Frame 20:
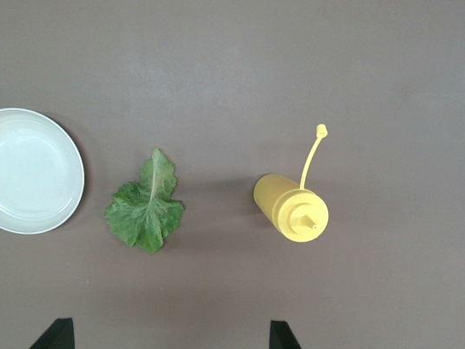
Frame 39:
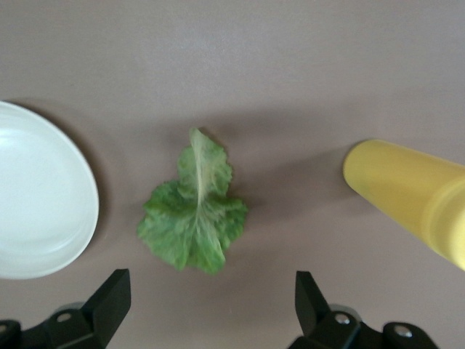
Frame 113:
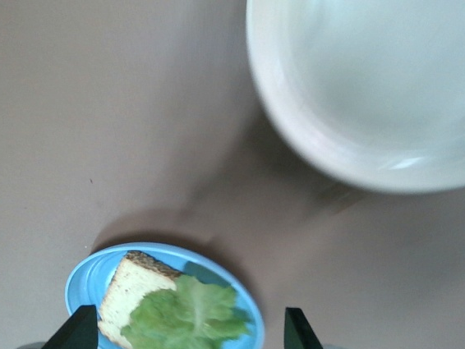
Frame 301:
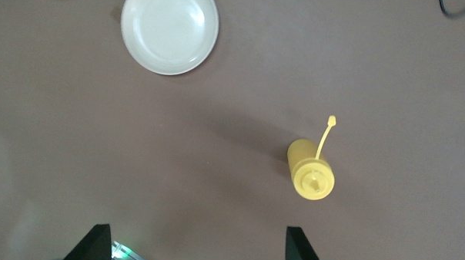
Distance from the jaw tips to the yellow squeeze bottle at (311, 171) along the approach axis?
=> Approx. 287 mm.
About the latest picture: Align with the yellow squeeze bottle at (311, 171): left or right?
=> That's right.
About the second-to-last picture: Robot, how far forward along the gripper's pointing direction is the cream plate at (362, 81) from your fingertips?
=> 42 mm.
